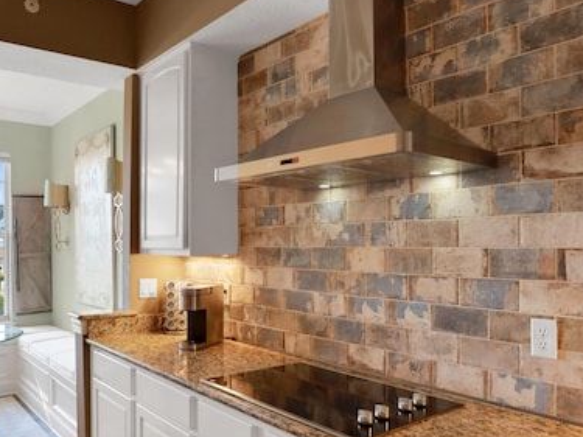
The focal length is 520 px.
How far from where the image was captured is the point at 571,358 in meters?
1.63

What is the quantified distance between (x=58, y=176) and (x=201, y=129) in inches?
122

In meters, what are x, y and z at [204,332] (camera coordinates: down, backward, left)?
(0.60, -2.69, 0.46)

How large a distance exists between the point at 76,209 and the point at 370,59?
145 inches

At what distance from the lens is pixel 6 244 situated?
16.7ft

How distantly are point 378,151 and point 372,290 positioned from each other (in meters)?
0.81

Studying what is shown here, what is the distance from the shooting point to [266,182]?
2.22 m

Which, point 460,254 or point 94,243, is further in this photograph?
point 94,243

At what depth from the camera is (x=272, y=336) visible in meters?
2.66

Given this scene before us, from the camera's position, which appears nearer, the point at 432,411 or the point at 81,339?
the point at 432,411

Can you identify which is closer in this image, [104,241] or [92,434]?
[92,434]

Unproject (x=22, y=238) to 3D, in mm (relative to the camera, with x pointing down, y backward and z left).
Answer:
(206, -5095, 2769)

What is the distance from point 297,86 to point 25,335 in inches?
145

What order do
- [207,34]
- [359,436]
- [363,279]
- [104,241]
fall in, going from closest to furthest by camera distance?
[359,436], [363,279], [207,34], [104,241]

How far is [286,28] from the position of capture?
2.63m

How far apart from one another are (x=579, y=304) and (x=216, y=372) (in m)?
1.33

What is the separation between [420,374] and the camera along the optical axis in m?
2.00

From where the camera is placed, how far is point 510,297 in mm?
1767

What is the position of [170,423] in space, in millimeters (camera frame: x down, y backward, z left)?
(870, -2139, 516)

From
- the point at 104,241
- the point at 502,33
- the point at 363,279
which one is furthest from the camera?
the point at 104,241

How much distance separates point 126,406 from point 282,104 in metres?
1.70

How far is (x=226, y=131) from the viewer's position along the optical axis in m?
2.90

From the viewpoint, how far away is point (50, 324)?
526cm
